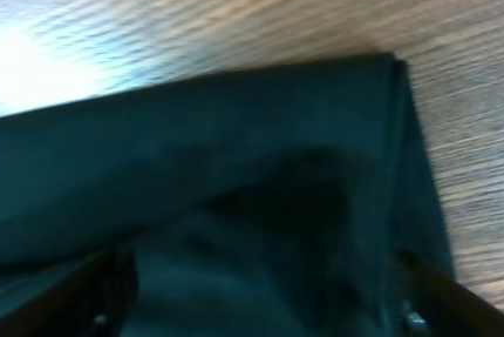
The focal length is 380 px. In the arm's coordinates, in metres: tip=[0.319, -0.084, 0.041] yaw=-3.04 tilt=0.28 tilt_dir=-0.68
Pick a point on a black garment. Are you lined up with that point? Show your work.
Black garment: pixel (247, 173)
Going straight down, the gripper lands at: (285, 188)
Gap right in the image ≈ -0.015 m
Gap up in the image ≈ 0.005 m
Image right, in the arm's axes = (cos(yaw), sin(yaw)) = (cos(-3.04), sin(-3.04)) = (-0.995, -0.101)
Image up, in the arm's axes = (-sin(yaw), cos(yaw)) = (0.101, -0.995)
Move = gap right × image right + gap up × image up = -0.015 × (-0.995, -0.101) + 0.005 × (0.101, -0.995) = (0.015, -0.003) m
Goal = tip + move = (0.319, -0.084) + (0.015, -0.003) = (0.334, -0.087) m
Length of the move = √(0.015² + (-0.003)²) = 0.015 m
Lined up (within 0.02 m)? 0.015 < 0.02, so yes
